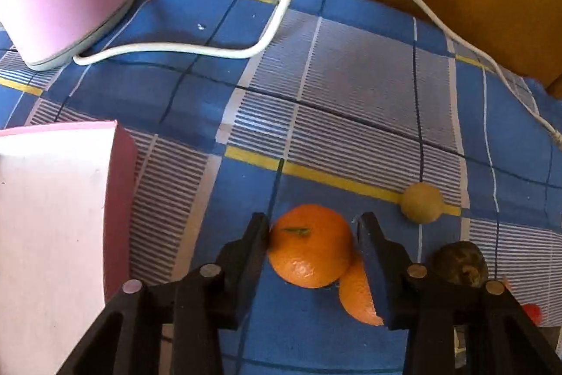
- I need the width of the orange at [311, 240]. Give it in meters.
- approx. 0.033 meters
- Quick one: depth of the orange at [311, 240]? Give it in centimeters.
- approx. 9.6 centimeters
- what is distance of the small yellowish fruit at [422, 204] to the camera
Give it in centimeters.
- approx. 14.6 centimeters
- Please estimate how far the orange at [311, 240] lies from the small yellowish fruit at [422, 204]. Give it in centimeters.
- approx. 8.2 centimeters
